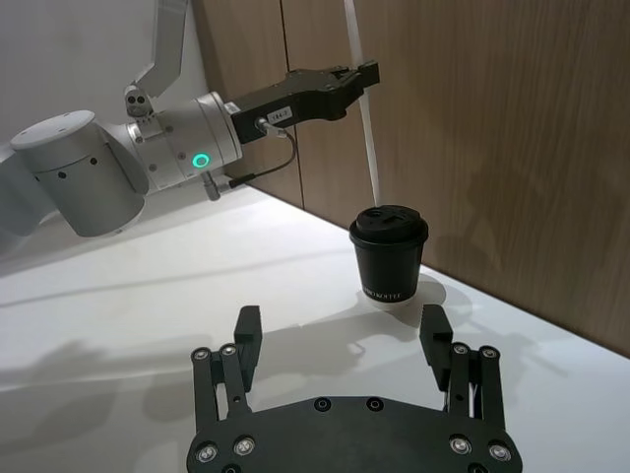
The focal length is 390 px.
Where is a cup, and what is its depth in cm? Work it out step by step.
Position in the image: (388, 234)
Endpoints: (388, 205), (388, 302)
Span in pixels = 302 − 205 = 97 px
Physical span ≈ 11.3 cm
Depth = focal length × physical span / span in pixels = 390 × 11.3 / 97 = 45.4 cm
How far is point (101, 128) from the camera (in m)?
0.285
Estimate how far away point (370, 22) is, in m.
0.469
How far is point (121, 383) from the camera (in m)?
0.406
